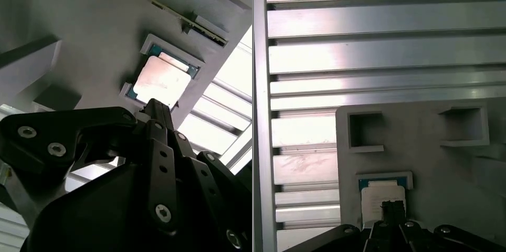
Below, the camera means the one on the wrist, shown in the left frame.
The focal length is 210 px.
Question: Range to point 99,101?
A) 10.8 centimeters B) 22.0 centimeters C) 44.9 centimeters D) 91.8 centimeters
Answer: B

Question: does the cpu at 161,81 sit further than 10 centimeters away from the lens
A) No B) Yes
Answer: B

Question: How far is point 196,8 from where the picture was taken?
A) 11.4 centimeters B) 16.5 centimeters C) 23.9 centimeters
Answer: B

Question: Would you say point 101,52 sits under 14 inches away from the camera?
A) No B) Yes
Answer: B

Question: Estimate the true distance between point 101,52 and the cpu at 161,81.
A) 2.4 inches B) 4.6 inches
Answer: A

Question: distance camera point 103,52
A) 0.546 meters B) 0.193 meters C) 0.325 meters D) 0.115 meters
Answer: B

